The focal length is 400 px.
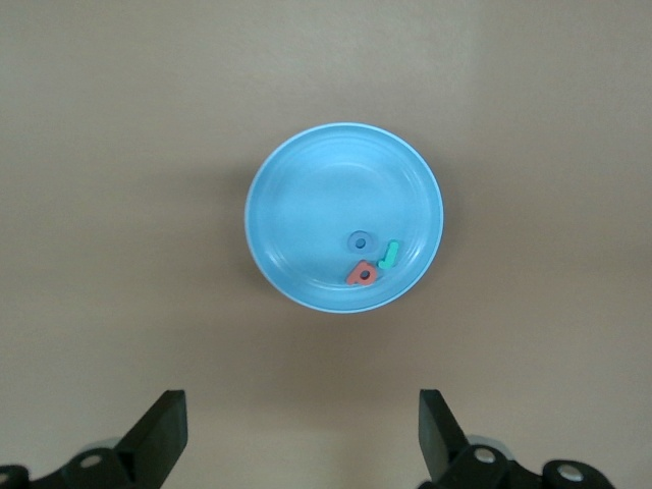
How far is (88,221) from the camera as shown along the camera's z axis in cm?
41.6

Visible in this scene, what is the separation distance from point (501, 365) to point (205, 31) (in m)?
0.49

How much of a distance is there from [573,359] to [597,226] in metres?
0.17

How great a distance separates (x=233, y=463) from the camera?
20.71 inches

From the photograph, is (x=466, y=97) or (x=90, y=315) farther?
(x=90, y=315)

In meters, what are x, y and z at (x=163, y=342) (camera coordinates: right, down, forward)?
(-0.196, 0.111, 0.464)

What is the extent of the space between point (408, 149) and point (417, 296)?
169 mm

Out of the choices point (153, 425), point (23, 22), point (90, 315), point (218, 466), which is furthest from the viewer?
point (218, 466)

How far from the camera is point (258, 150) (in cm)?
39.4

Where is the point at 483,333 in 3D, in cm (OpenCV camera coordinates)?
(18.2, 10.0, 46.5)

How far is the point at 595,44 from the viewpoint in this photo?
0.37 metres

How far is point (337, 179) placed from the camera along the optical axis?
40.0cm

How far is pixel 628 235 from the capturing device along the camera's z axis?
42.8cm

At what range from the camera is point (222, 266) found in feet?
1.42

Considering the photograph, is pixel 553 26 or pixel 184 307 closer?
pixel 553 26

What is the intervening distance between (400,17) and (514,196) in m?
0.21

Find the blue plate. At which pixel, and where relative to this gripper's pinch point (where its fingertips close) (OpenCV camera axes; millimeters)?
(306,204), offset (-13, -108, 243)

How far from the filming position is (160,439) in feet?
0.41
